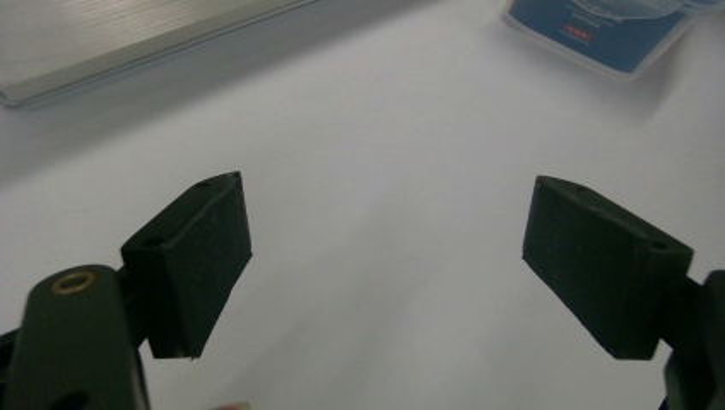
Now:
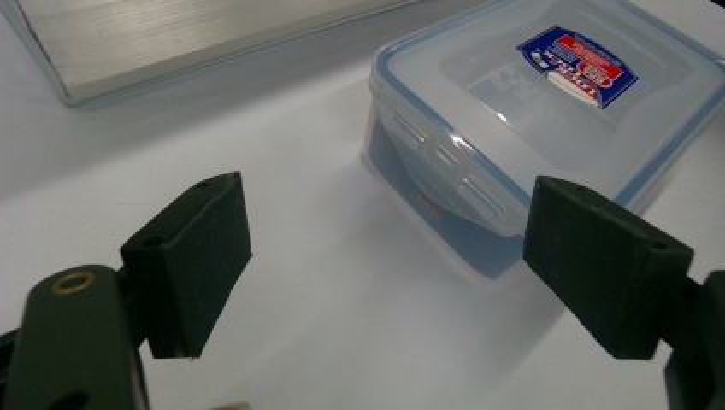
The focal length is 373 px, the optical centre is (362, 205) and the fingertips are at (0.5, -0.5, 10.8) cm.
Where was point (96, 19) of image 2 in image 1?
[35, 10]
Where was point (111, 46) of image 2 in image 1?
[52, 40]
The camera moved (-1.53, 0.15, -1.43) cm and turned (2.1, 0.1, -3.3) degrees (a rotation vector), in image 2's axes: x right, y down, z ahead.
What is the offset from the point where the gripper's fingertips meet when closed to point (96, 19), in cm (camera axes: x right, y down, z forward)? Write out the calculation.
Same point in image 1: (35, 10)
Lens distortion: small
Corrected for the turn = (35, 10) rotated by (-2.1, -0.1, 3.3) degrees = (51, 9)
Parallax in x = 51 - 96 = -45 px
Pixels from centre = 51 - 362 = -311 px
Depth = (focal length * move right - pixels from centre * move ahead) / parallax = (373 * (-1.53) - (-311) * (-1.43)) / (-45) = (-570.69 - 444.73) / (-45) = -1015.42 / (-45) = 22.6 cm
Right of the camera ≈ -16.3 cm
Down from the camera ≈ -11.4 cm
Offset = (right, down, depth) - fingertips = (-16.3, -11.4, 22.6) - (0.5, -0.5, 10.8) = (-16.8, -10.9, 11.8) cm
Between the fingers? no
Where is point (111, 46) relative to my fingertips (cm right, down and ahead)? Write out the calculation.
Same point in image 1: (52, 40)
Lens distortion: small
Corrected for the turn = (52, 40) rotated by (-2.1, -0.1, 3.3) degrees = (65, 39)
Parallax in x = 65 - 111 = -46 px
Pixels from centre = 65 - 362 = -297 px
Depth = (focal length * move right - pixels from centre * move ahead) / parallax = (373 * (-1.53) - (-297) * (-1.43)) / (-46) = (-570.69 - 424.71) / (-46) = -995.4 / (-46) = 21.6 cm
Right of the camera ≈ -14.7 cm
Down from the camera ≈ -9.4 cm
Offset = (right, down, depth) - fingertips = (-14.7, -9.4, 21.6) - (0.5, -0.5, 10.8) = (-15.2, -8.9, 10.8) cm
Between the fingers? no
